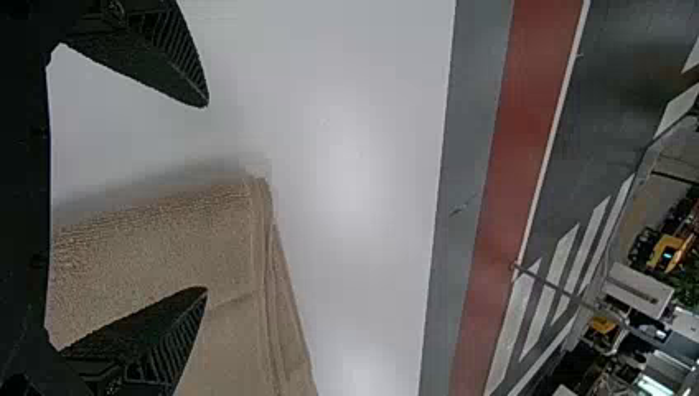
Q1. How far into the scene is the spot at column 78, row 75, counting from the camera? Report lengths in cm. Answer in a sentence.
A1. The spot at column 78, row 75 sits about 20.0 cm away.

Q2. Work out which of the spot at column 254, row 38 and the spot at column 442, row 179 is closer to the camera. Answer in a sentence.
A2. The spot at column 254, row 38 is nearer the lens.

Q3. Relative to the camera, is the spot at column 228, row 111 nearer than the spot at column 612, row 345? (Y/N)
A3. Y

Q4. At what distance from the camera does the spot at column 633, row 141 appear? Report lengths in cm. Tell me briefly.
A4. Close to 452.5 cm.

Q5. The spot at column 319, row 32 — depth? Report lengths in cm. Answer in a sentence.
A5. That's 28.5 cm.

Q6. Distance between the spot at column 442, row 179 and the spot at column 612, row 345 please
Report lengths in cm. Answer in a sentence.
A6. They're about 726.8 cm apart.

